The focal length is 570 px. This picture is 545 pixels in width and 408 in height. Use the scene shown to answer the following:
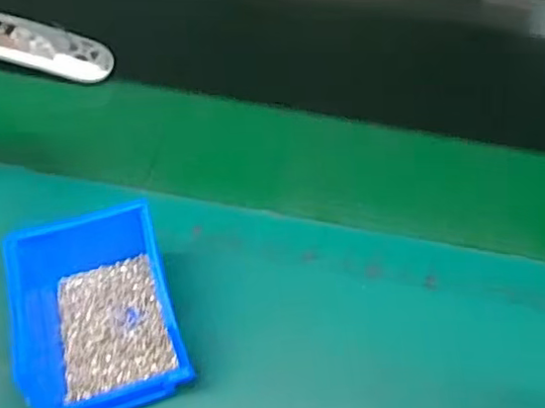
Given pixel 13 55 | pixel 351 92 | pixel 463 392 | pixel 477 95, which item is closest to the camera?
pixel 463 392

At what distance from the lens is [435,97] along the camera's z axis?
3.477ft

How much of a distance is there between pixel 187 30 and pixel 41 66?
0.537 meters

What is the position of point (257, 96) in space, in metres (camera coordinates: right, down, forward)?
(-0.021, -0.216, 1.199)

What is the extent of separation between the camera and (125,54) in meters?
1.113

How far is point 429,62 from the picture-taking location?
104.2cm

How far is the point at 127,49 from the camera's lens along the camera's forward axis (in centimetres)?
111.0

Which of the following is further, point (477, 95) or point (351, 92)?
point (351, 92)

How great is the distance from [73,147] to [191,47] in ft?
2.027

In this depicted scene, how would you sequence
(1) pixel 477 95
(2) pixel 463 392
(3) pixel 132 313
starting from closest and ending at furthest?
(2) pixel 463 392, (3) pixel 132 313, (1) pixel 477 95

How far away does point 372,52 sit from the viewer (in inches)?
43.35

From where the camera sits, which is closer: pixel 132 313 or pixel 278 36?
pixel 132 313

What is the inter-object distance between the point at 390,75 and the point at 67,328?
809mm

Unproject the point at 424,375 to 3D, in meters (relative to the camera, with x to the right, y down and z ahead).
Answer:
(0.126, 0.142, 0.445)

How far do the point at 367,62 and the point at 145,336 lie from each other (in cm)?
80.2

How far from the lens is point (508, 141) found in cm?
95.6

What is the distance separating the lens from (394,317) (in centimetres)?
47.1

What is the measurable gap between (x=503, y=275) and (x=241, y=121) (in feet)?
0.982

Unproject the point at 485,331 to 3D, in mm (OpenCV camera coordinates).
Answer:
(182, 109, 455)

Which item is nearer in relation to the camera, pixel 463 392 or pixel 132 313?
pixel 463 392

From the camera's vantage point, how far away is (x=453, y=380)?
43.8 centimetres

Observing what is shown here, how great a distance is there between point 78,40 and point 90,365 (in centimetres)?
35.7

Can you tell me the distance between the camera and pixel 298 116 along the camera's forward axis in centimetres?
59.8
